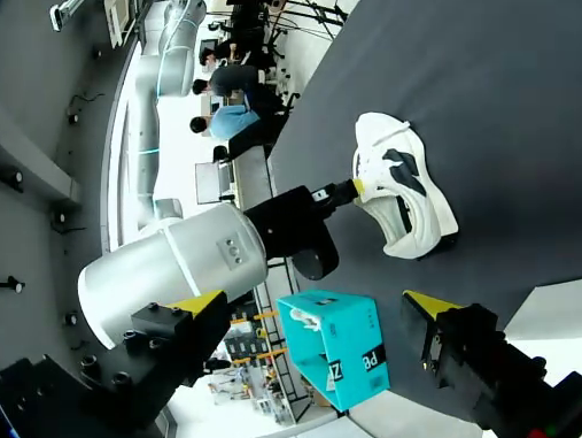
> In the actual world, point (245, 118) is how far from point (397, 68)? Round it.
223 centimetres
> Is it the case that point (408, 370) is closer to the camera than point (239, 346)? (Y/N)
Y
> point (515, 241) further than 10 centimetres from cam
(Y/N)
Y
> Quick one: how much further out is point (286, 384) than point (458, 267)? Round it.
284 centimetres
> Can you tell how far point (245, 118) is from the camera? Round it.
235 centimetres
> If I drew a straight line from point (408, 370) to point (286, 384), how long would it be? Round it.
353 centimetres
